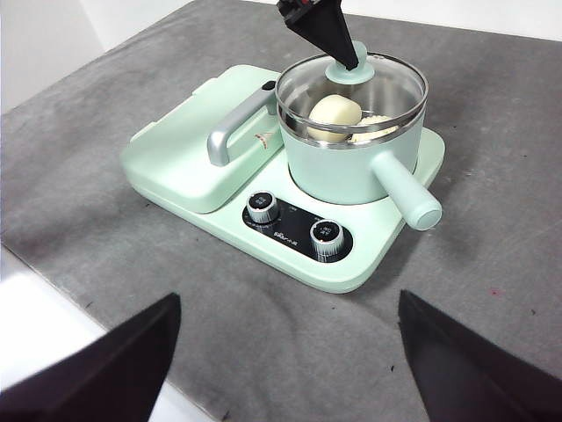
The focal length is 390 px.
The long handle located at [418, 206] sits 33.6 cm from the camera.
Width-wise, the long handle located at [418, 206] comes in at 2.7 cm.
